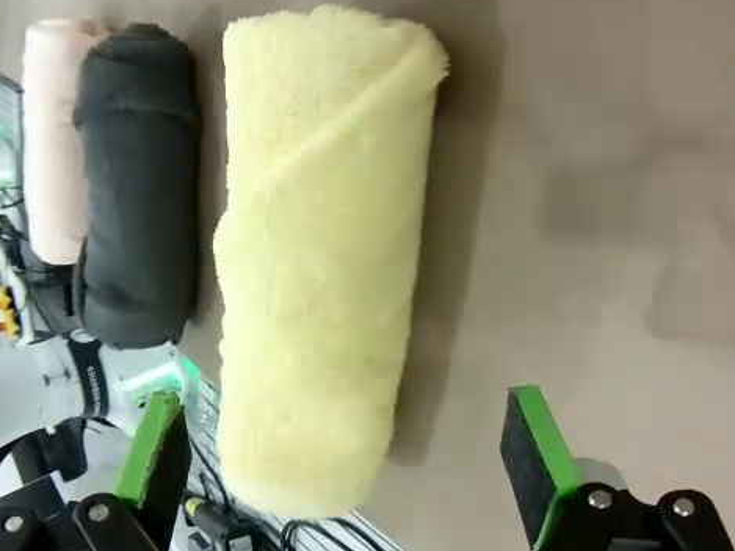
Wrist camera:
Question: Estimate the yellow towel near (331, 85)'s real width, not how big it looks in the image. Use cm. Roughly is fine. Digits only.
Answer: 7

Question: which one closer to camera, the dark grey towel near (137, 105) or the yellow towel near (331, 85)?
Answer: yellow towel

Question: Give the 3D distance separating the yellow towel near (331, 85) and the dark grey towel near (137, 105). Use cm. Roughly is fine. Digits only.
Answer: 17

